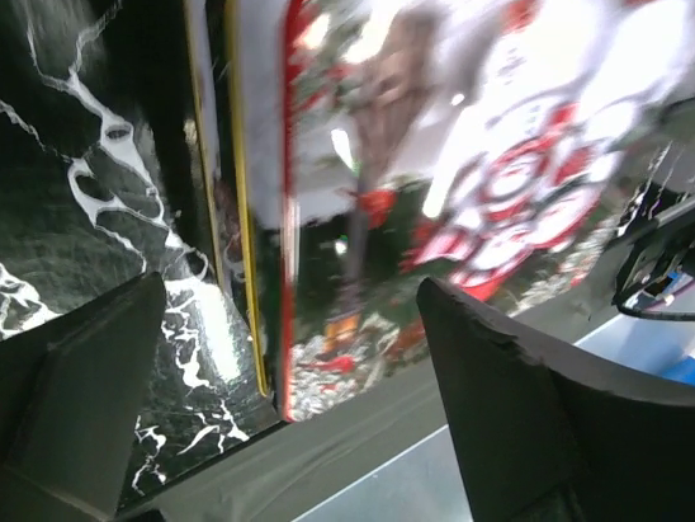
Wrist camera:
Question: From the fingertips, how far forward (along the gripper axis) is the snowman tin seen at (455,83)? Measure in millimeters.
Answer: 15 millimeters.

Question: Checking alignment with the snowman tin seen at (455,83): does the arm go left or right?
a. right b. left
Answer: a

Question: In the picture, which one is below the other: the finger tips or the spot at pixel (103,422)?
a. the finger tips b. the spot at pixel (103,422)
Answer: b

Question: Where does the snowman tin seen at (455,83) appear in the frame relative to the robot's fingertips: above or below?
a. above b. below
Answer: a

